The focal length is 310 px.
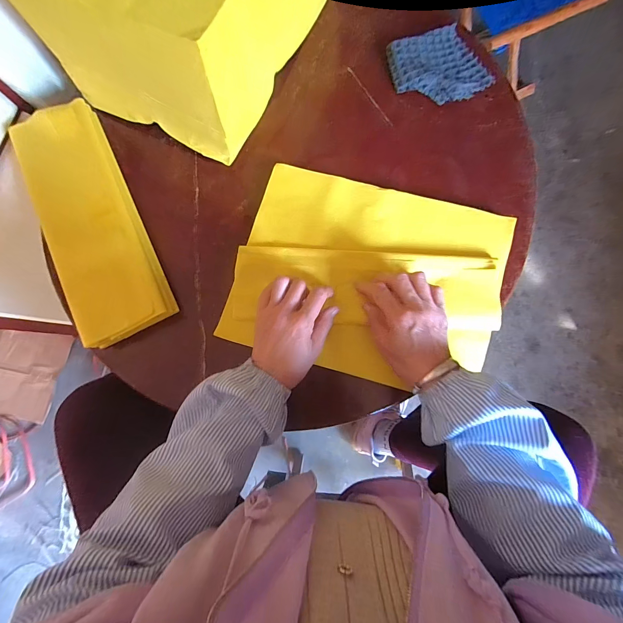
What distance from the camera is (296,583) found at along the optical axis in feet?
0.68

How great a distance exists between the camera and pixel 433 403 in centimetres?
32.6

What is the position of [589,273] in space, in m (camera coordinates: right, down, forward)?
(0.824, -0.113, 0.915)

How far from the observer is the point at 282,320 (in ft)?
1.18

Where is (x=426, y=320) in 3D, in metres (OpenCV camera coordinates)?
(0.130, 0.010, 0.349)

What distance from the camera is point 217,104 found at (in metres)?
0.36

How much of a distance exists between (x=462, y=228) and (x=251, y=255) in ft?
0.97

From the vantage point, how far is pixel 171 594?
0.620ft

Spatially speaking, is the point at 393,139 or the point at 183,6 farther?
the point at 393,139

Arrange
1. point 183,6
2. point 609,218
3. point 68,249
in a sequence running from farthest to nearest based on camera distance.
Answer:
point 609,218 → point 68,249 → point 183,6

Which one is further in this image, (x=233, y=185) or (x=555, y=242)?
(x=555, y=242)

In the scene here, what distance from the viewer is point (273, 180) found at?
1.496 feet

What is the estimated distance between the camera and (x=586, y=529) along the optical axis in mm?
263

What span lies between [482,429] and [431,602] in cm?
15.6

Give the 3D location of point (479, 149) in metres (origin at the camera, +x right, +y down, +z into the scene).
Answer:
(0.246, -0.238, 0.452)

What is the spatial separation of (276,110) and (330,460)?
0.84 meters

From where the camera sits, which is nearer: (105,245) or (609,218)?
(105,245)

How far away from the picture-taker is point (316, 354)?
386 millimetres

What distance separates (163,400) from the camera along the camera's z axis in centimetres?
44.4

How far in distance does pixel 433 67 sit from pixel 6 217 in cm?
73.5

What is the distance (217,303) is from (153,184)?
220 mm

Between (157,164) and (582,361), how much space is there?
1180 mm

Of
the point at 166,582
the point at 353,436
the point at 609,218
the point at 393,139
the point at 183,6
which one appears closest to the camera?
the point at 166,582
